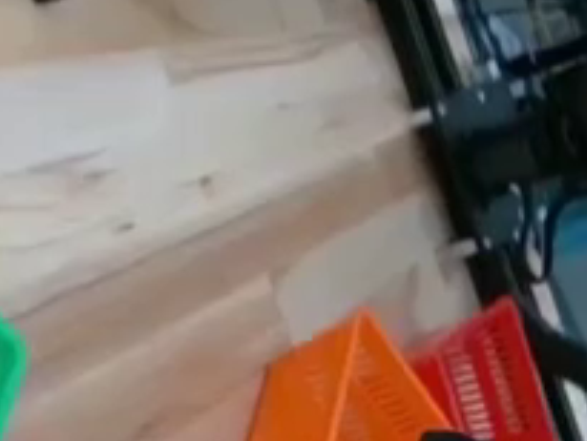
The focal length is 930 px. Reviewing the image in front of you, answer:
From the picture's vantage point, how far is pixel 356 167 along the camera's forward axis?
2.177 feet

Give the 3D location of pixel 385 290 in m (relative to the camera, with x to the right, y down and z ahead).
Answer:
(0.058, 0.048, 0.647)

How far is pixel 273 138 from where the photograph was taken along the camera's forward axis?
0.572 metres

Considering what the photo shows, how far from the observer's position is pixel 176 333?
1.428 feet

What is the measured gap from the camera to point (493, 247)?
0.791 metres

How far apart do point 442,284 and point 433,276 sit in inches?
0.68

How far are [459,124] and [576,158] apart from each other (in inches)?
3.52

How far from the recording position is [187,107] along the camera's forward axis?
0.498 meters

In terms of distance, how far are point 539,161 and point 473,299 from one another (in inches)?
4.58

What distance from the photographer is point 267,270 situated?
0.523m

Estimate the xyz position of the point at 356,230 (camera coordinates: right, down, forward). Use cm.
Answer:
(3.8, 0.8, 63.6)

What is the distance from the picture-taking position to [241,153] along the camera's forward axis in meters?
0.533

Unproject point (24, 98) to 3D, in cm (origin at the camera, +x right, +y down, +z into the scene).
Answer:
(-11.4, -5.2, 38.8)

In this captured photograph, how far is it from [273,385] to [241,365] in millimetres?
20

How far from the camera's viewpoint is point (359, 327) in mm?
477

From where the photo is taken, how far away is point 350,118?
677 millimetres

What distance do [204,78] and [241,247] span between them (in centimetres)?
9.6
